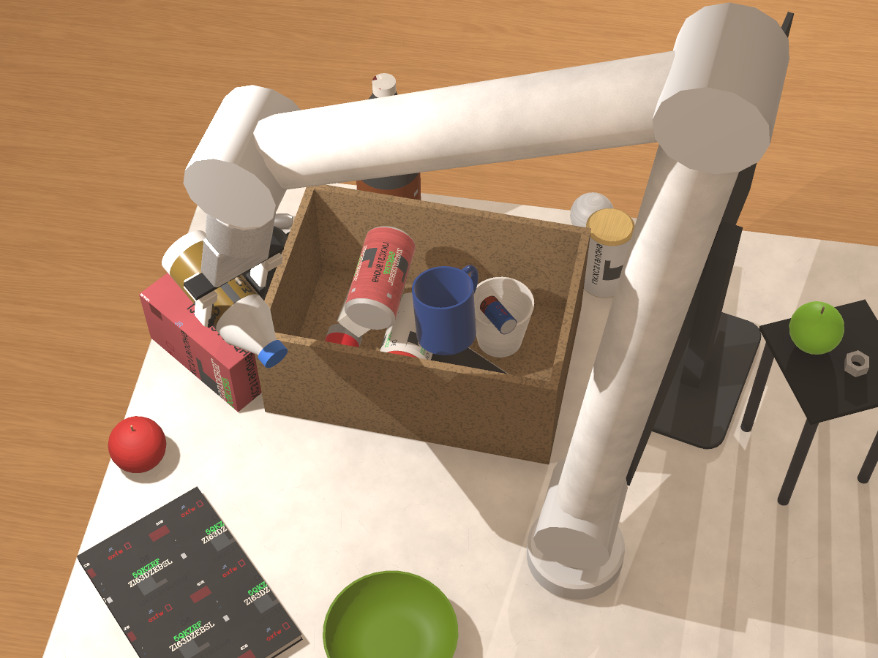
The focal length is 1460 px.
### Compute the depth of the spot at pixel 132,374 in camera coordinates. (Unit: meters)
2.9

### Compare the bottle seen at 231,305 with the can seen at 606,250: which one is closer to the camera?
bottle

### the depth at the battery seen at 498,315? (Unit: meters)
1.9

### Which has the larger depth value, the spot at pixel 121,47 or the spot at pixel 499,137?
spot at pixel 121,47

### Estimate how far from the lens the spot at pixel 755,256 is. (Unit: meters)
2.1

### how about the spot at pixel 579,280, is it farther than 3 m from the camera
no

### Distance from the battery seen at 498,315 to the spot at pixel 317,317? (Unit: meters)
0.3

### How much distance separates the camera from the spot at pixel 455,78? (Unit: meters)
3.4

